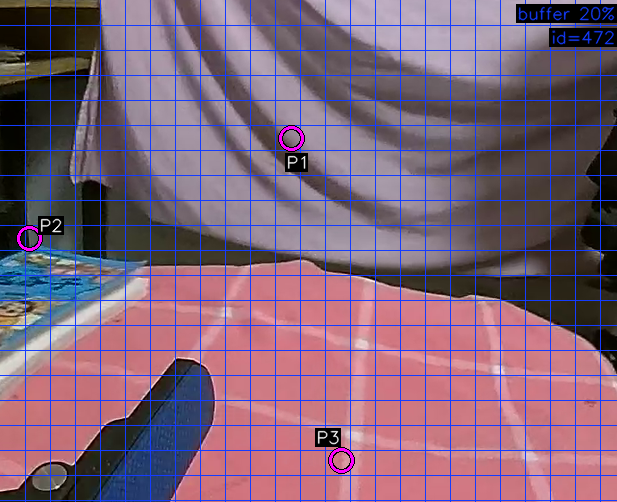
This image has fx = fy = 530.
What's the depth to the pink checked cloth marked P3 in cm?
26.8 cm.
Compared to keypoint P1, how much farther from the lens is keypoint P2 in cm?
by 31.5 cm
